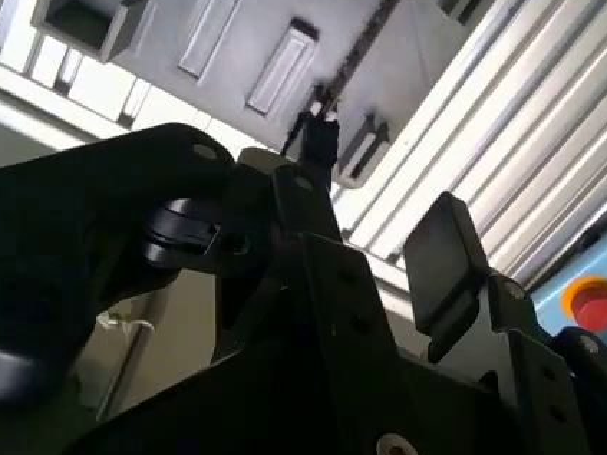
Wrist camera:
Checking: how far is the surface at [246, 329] from my camera right now? In centimeters, please. Tell me briefly.
9.7cm, roughly.

the depth at the surface at [43, 142]? In centimeters, please. Tell me briefly.
The camera is 36.6cm from the surface at [43, 142].

Determine the distance from the surface at [366, 195] to the surface at [197, 236]. In centimeters, please. Tell me briefly.
Estimated: 28.1cm.

If I'm looking through this camera, how far away is the surface at [289, 260]? In centimeters, please. Tell me briefly.
9.4cm, roughly.

distance camera the surface at [600, 160]
In centimeters, please. Tell me briefly.
Close to 35.2cm.

Under 20cm from the camera, the surface at [568, 102]? (yes/no)
no

What depth does the camera see the surface at [366, 195] at? In centimeters, please. Tell me briefly.
Maybe 37.5cm.

How far is it from the surface at [600, 160] over to the surface at [246, 329]? In centimeters, please. Tell me briefly.
That's roughly 33.2cm.

